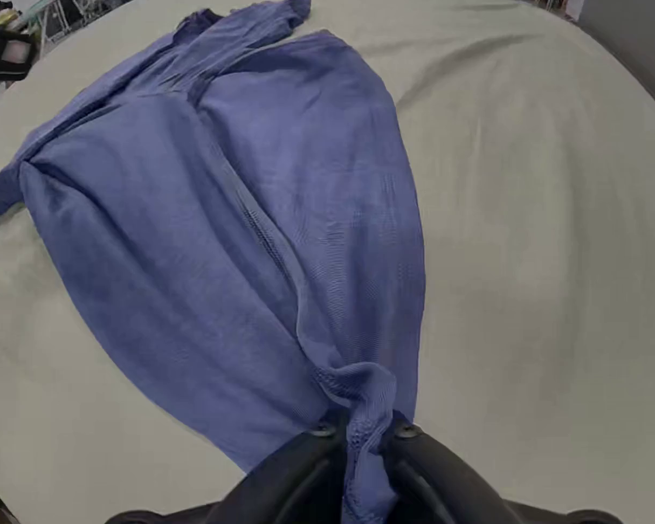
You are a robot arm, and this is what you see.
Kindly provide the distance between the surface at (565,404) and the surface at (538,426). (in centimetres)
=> about 2.1 centimetres
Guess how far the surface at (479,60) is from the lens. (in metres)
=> about 0.287 metres
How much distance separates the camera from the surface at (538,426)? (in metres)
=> about 0.110 metres
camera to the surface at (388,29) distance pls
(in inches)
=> about 13.1 inches
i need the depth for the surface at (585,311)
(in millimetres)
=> about 130 millimetres
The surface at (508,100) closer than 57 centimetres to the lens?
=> yep
